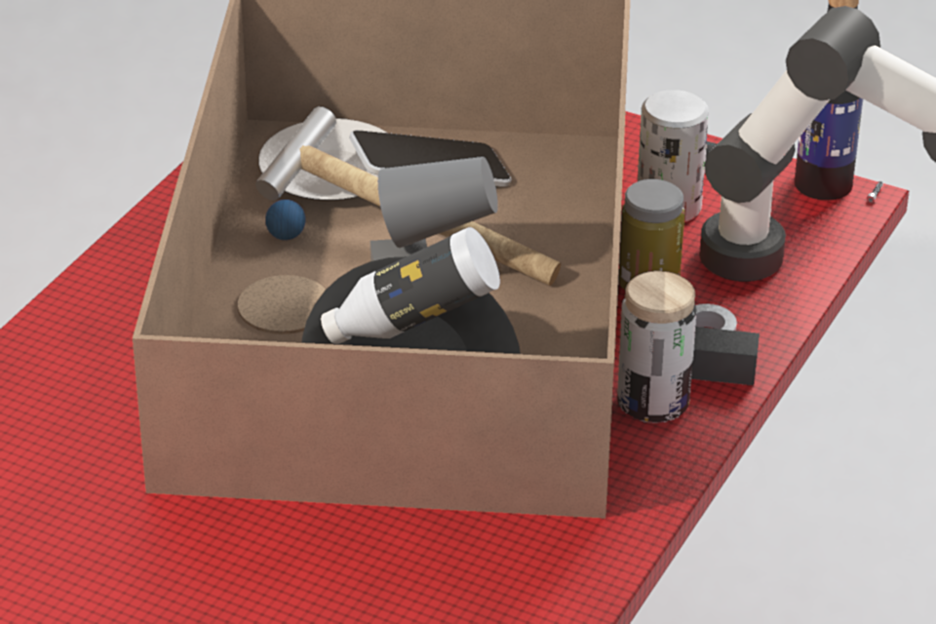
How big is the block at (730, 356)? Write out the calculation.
Physical size ≈ 5.8 cm
Opposite edges: (693, 352), (756, 359)
Apparent size = √((756 − 693)² + (359 − 352)²) = 63 px
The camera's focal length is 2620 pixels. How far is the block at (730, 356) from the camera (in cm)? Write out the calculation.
Distance from the camera = focal length × physical size / apparent size = 2620 × 5.8 / 63 = 241.2 cm
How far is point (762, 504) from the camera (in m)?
3.378
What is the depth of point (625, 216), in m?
2.467
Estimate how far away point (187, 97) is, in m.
4.143
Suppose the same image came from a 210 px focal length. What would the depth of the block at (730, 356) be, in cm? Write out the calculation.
Distance from the camera = focal length × physical size / apparent size = 210 × 5.8 / 63 = 19.3 cm
